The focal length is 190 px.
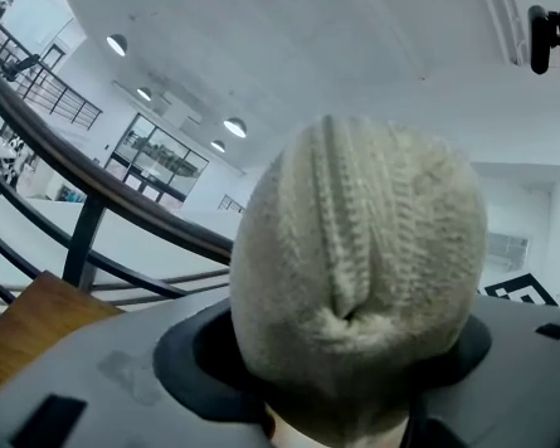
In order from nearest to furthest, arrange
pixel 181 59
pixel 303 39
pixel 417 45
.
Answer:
pixel 417 45
pixel 303 39
pixel 181 59

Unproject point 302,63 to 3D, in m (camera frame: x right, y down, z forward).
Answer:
(0.244, -2.491, 2.342)

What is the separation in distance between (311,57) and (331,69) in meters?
0.365

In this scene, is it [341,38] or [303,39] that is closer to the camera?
[341,38]

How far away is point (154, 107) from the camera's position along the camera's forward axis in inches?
174.64

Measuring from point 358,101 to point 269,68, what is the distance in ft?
5.543

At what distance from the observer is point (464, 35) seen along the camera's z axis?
0.713m

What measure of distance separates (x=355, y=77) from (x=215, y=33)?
2.566m

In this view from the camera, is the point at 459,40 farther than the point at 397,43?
No

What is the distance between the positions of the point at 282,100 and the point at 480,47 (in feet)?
11.261

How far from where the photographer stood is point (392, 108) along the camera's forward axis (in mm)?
1788

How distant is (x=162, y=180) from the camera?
5748 millimetres

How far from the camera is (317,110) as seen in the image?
10.722 ft

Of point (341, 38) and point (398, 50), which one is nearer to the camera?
point (398, 50)

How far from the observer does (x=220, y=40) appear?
2464mm

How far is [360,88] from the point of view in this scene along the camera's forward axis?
7.447ft

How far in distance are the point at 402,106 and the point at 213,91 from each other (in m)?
4.399

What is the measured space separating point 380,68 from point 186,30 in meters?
3.583

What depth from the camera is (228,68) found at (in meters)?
3.098

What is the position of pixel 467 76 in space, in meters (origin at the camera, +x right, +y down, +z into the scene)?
(1.837, -1.444, 0.960)

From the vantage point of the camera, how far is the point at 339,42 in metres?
1.699

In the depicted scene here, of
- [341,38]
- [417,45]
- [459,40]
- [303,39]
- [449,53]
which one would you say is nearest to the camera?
[459,40]

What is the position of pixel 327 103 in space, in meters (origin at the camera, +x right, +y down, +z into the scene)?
(0.807, -2.188, 2.965)
